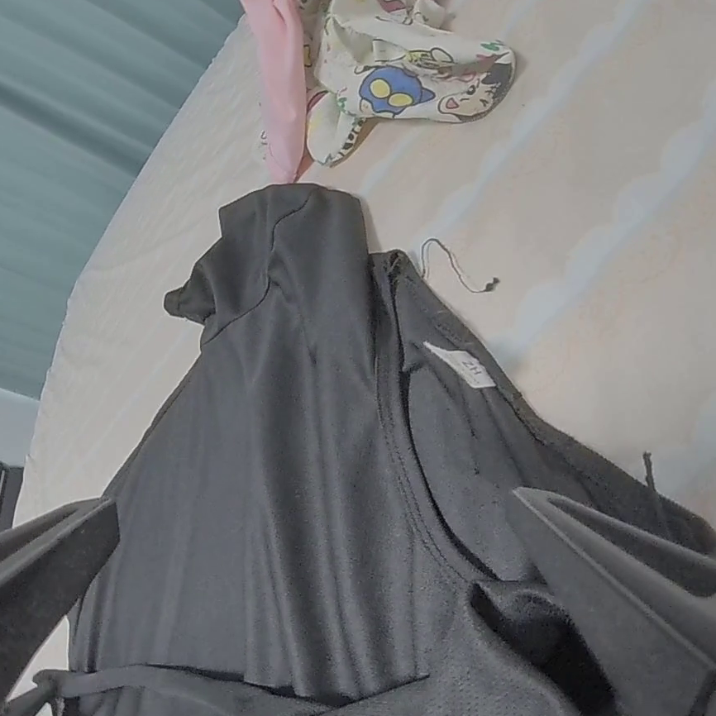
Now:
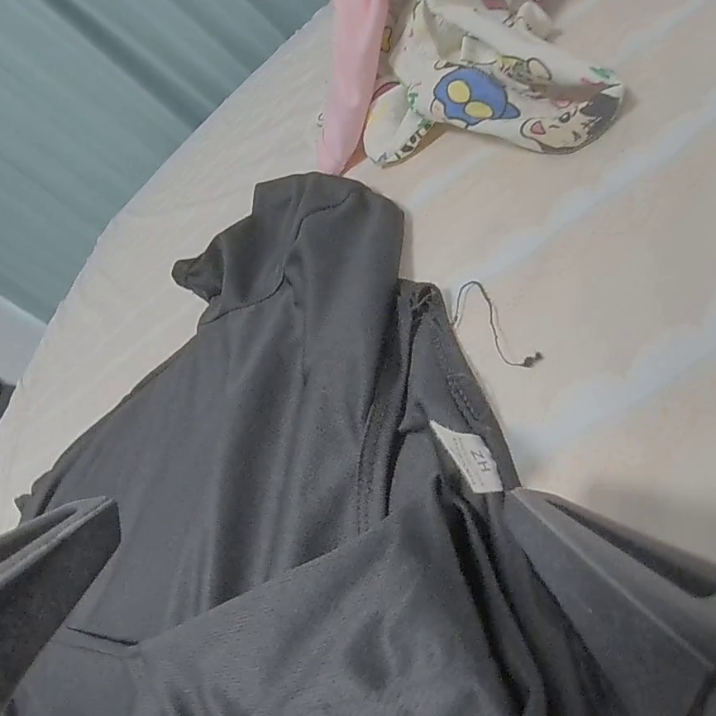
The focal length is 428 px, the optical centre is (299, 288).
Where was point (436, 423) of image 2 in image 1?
[433, 348]
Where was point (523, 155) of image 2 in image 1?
[445, 128]
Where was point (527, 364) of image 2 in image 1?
[489, 289]
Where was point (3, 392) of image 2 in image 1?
[10, 474]
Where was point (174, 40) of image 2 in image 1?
[97, 94]
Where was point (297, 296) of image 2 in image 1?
[286, 293]
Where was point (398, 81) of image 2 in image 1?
[326, 90]
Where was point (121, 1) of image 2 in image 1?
[38, 66]
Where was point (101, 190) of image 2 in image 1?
[58, 255]
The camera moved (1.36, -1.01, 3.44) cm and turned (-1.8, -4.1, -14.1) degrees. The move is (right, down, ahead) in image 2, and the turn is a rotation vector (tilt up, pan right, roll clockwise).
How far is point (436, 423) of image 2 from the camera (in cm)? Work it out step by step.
Same point in image 1: (433, 348)
Lens distortion: small
With the camera's turn undone = (433, 348) rotated by (1.8, 4.1, 14.1) degrees = (449, 371)
Shift in y = 371 − 423 = -52 px
Pixels from centre = 371 − 288 = 83 px
Depth = (focal length × move down − pixels from centre × move ahead) / shift = (428 × (-1.01) − 83 × 3.44) / (-52) = (-432.28 − 285.52) / (-52) = -717.8 / (-52) = 13.8 cm
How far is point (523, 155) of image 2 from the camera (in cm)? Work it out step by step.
Same point in image 1: (445, 128)
Lens distortion: too large to triangulate
Depth by eye ≈ 19.7 cm
